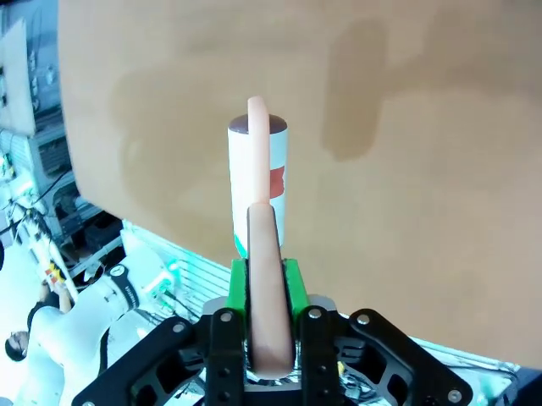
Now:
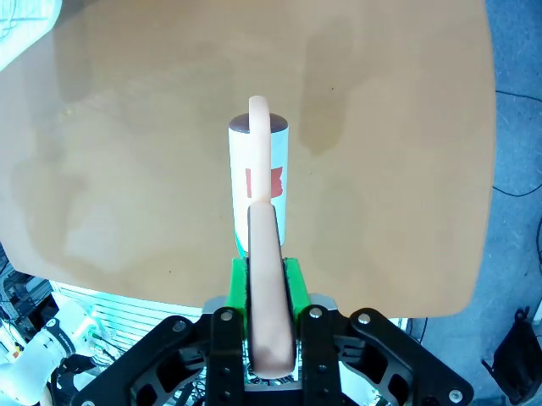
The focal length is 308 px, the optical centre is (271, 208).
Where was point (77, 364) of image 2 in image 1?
hidden
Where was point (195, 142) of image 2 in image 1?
[473, 141]
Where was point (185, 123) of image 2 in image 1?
[468, 112]
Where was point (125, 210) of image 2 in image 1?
[314, 185]
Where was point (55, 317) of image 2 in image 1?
[123, 264]
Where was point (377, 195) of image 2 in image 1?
out of view
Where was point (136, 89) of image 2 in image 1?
[405, 34]
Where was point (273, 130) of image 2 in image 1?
moved
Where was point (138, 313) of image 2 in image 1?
hidden
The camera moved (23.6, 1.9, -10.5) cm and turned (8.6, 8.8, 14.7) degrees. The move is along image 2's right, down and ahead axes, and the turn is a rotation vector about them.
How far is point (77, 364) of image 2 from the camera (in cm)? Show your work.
Same point in image 1: hidden, so can't triangulate
Estimated depth ≈ 160.2 cm
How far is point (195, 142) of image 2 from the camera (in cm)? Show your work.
Same point in image 1: (473, 141)
Lens distortion: too large to triangulate
Estimated depth ≈ 38.8 cm
